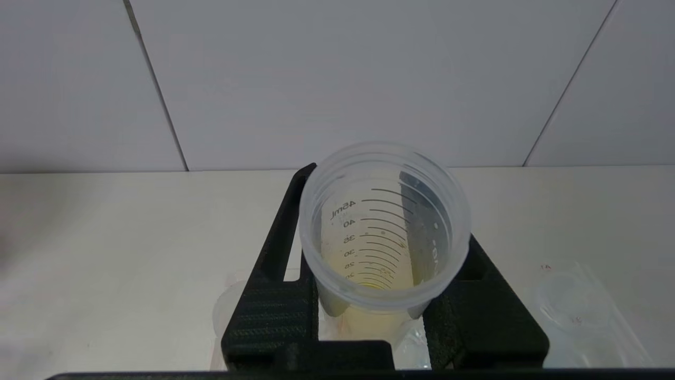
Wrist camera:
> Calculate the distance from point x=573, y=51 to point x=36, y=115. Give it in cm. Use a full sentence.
Measured in 3D, the distance from point x=573, y=51 to point x=36, y=115 is 51.6 cm.
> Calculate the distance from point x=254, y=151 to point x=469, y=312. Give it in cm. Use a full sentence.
Measured in 3D, the distance from point x=254, y=151 to point x=469, y=312 is 33.3 cm.
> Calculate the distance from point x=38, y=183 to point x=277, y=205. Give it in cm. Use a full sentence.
Measured in 3D, the distance from point x=38, y=183 to point x=277, y=205 is 26.8 cm.
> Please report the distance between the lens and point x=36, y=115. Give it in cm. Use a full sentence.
Point x=36, y=115 sits 32.7 cm from the camera.
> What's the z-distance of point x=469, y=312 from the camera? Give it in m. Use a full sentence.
Point x=469, y=312 is at a depth of 0.070 m.
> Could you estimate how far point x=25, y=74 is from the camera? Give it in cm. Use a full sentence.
Point x=25, y=74 is at a depth of 29.7 cm.
